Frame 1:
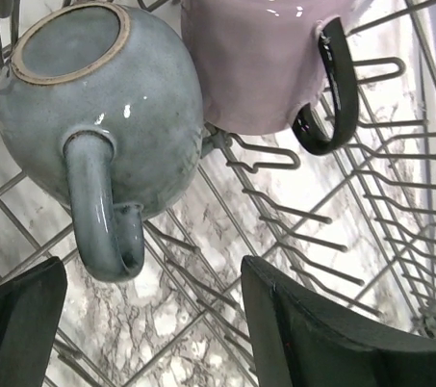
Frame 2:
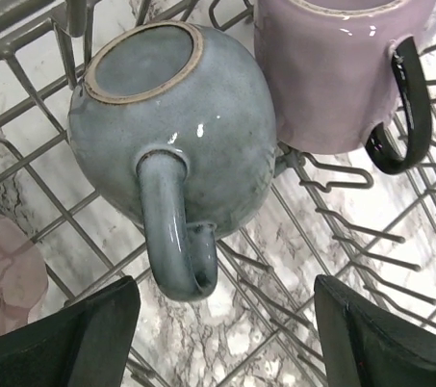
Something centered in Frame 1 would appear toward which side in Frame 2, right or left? right
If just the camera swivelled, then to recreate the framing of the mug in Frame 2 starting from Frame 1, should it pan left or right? left
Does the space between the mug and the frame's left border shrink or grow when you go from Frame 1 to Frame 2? grow
